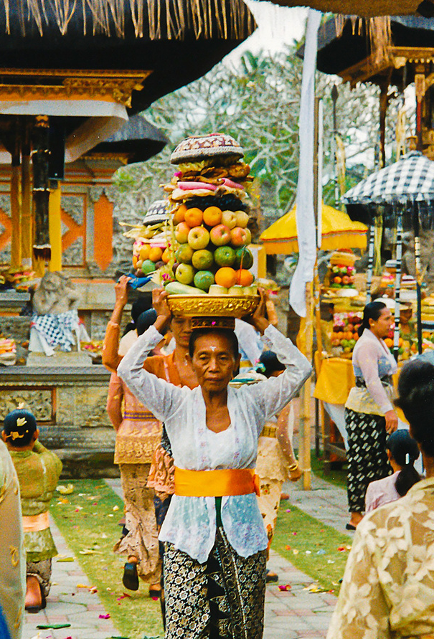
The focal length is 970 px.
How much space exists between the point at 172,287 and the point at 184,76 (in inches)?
379

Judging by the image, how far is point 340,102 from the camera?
27.4 meters

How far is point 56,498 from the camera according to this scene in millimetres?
9658

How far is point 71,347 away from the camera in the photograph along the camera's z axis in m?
11.6

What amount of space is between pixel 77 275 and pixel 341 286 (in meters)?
8.39

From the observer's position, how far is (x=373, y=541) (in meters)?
2.16

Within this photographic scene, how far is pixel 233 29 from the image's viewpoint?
10621 mm

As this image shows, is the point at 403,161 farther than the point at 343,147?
No

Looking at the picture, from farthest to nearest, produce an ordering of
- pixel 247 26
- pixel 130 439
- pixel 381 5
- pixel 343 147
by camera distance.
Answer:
pixel 343 147 → pixel 247 26 → pixel 130 439 → pixel 381 5

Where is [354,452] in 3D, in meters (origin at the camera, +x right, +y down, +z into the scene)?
(1.15, 1.12, 8.10)

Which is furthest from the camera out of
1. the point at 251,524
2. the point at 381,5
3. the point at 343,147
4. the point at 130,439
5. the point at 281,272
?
the point at 281,272

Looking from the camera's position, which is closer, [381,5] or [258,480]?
[258,480]

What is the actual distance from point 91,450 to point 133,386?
7011 millimetres

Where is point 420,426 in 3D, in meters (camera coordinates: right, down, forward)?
(0.47, 0.25, 2.26)

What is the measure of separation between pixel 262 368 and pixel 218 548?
3.27 metres

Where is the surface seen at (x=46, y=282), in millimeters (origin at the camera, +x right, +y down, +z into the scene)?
(-2093, -448, 11947)

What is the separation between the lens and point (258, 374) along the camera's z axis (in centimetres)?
645

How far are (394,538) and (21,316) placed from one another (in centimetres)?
994

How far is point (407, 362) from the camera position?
2435mm

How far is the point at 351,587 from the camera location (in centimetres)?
215

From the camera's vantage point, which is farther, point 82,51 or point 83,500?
point 82,51

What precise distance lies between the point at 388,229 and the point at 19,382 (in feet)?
24.4

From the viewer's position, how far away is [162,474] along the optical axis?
499 cm
